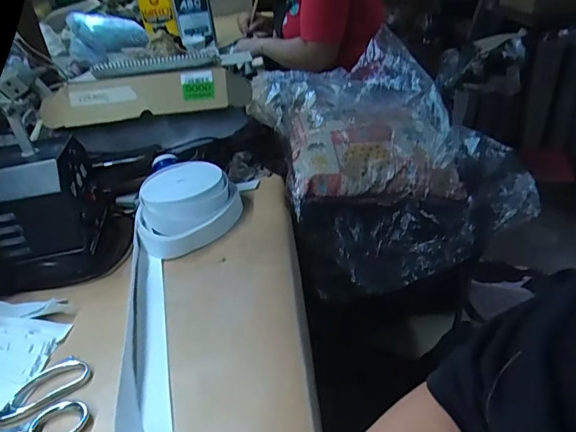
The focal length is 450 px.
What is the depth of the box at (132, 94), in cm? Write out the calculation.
Edges: (40, 109), (249, 82)
Physical span ≈ 34.3 cm
Apparent span = sqrt((249 - 40)^2 + (109 - 82)^2) = 211 px
Distance = focal length * physical span / apparent span = 450 * 34.3 / 211 = 73.2 cm
